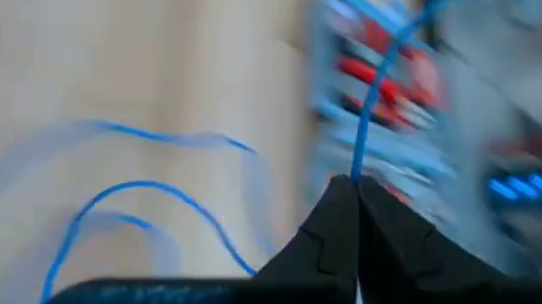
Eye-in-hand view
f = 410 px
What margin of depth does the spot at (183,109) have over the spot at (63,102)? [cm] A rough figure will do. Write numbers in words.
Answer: four centimetres
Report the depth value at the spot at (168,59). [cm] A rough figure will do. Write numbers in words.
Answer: twenty-four centimetres
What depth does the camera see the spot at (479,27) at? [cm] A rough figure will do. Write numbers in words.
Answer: three hundred five centimetres
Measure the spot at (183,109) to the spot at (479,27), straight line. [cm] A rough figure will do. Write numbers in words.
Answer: three hundred forty-five centimetres
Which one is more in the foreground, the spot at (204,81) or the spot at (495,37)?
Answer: the spot at (204,81)
